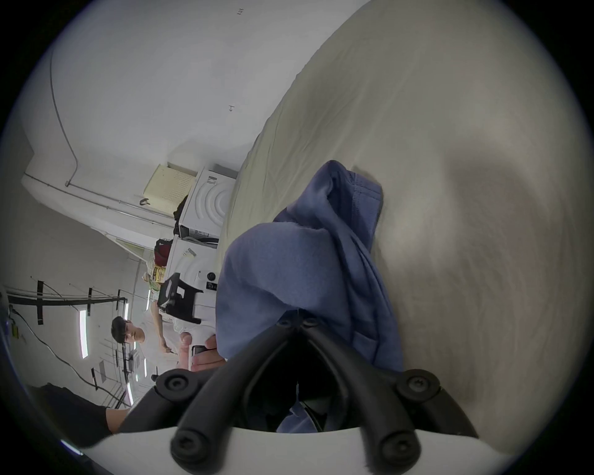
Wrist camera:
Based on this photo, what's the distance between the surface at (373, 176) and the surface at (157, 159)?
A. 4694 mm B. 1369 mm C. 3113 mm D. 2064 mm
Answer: D.
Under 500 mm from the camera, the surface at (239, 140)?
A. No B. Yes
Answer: A.
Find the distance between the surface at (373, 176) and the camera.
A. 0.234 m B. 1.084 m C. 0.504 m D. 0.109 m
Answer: D.
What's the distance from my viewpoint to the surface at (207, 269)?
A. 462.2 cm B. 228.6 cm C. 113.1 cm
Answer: C.
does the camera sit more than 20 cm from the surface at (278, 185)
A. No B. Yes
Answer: B.
